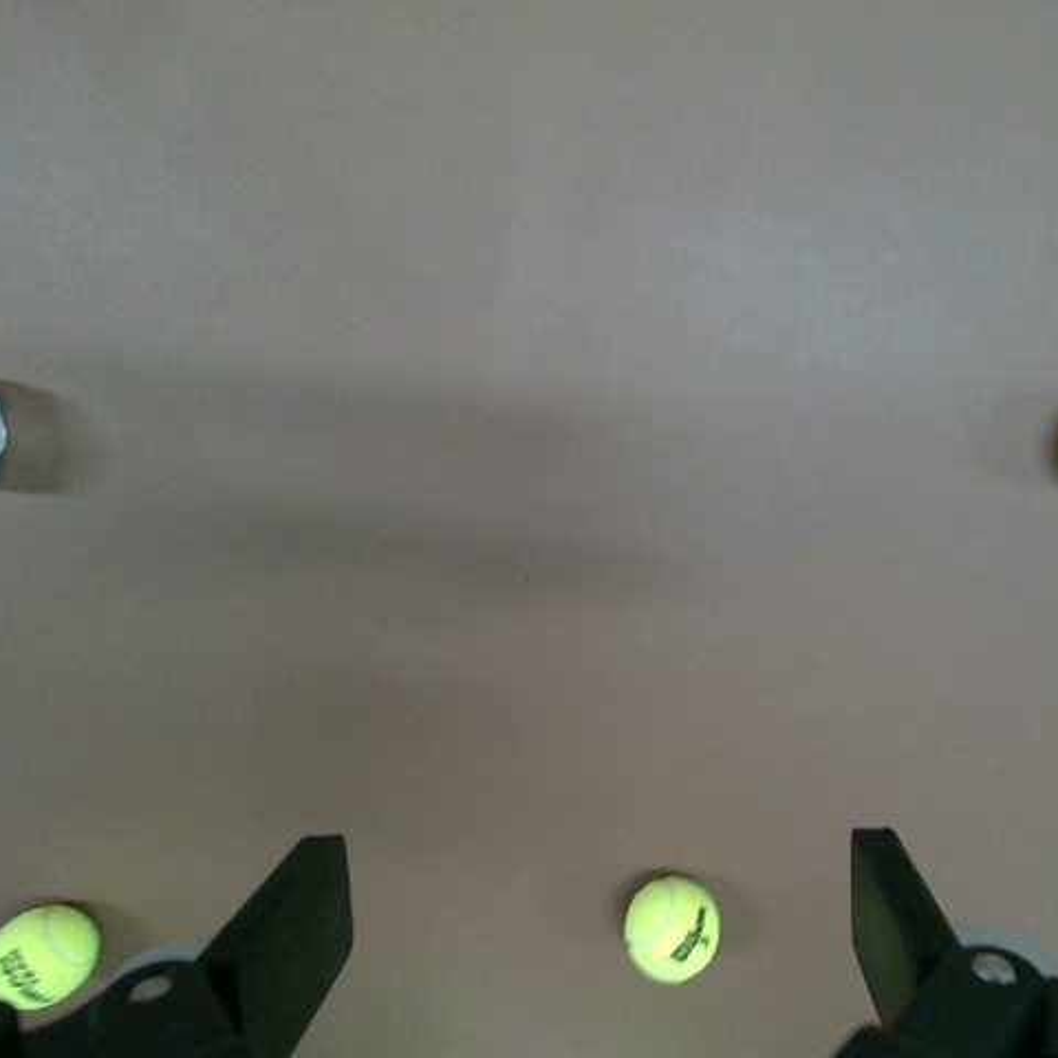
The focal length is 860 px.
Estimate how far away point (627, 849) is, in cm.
63.8
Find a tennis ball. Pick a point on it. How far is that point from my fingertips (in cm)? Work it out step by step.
Where the fingertips would meet: at (601, 843), depth ≈ 16.4 cm
Tennis ball: at (38, 959), depth ≈ 59.5 cm
Ahead = object depth - fingertip depth = 59.5 - 16.4 = 43.1 cm
Right of the fingertips ≈ -42.5 cm
Down from the fingertips ≈ 24.1 cm
Distance = √(ahead² + right² + down²) = √(43.1² + (-42.5)² + 24.1²) = 65.2 cm
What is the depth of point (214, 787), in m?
0.62
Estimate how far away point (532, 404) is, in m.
0.56
